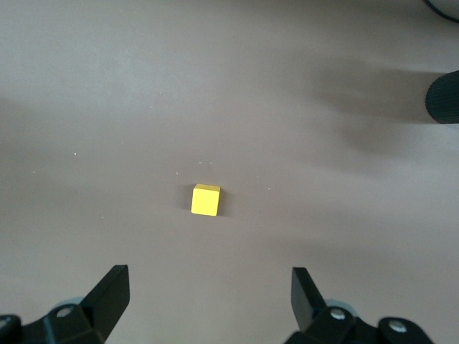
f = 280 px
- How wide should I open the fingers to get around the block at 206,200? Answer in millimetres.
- Looks like 54mm.
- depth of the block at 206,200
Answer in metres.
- About 0.536m from the camera.
